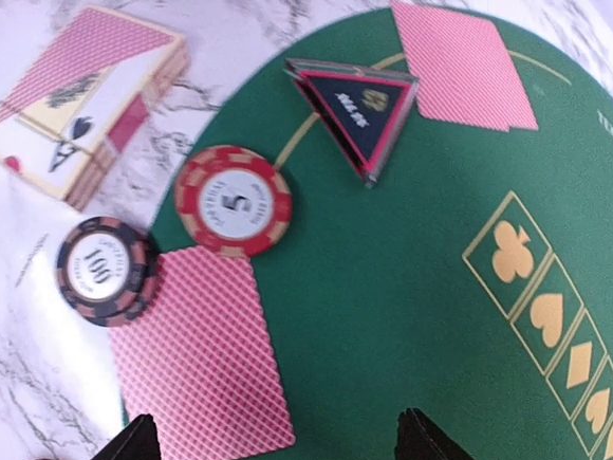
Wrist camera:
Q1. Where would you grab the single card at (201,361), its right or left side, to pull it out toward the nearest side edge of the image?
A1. left

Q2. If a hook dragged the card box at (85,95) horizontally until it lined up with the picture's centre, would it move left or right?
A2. right

